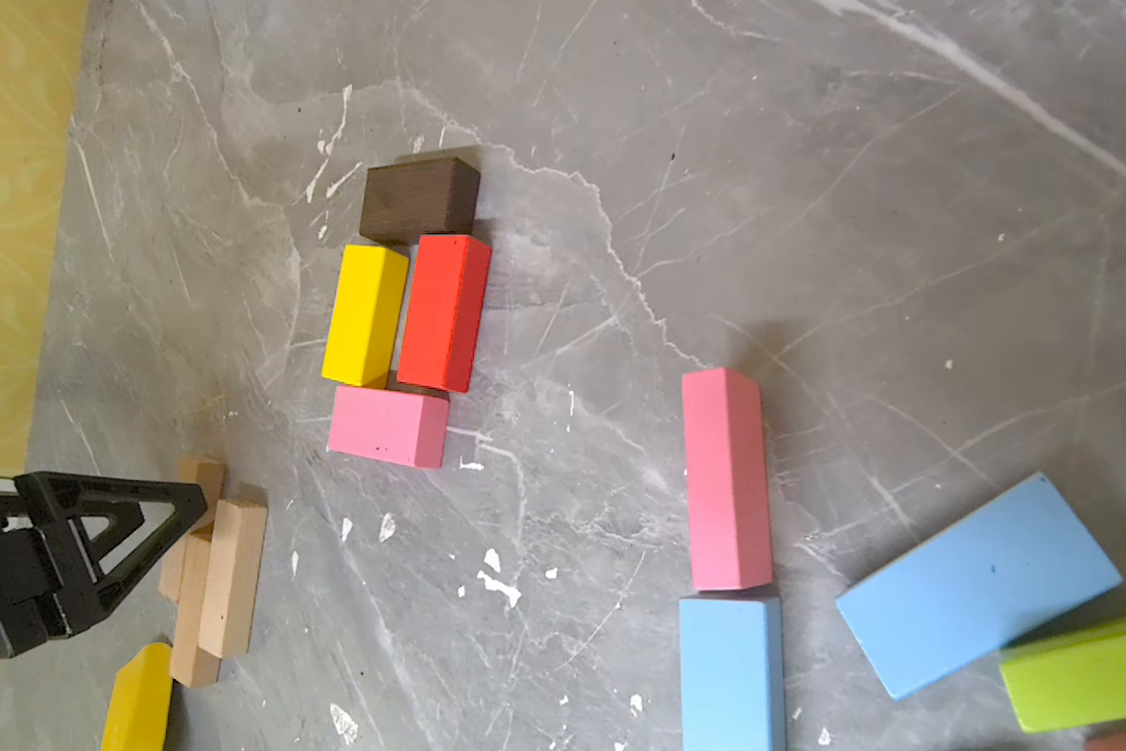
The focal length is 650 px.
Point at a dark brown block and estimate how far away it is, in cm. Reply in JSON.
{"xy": [418, 195], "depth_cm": 28.4}
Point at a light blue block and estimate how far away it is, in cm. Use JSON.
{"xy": [1018, 563], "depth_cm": 16.0}
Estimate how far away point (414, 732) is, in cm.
27.9
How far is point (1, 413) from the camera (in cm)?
53.8
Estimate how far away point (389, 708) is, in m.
0.288
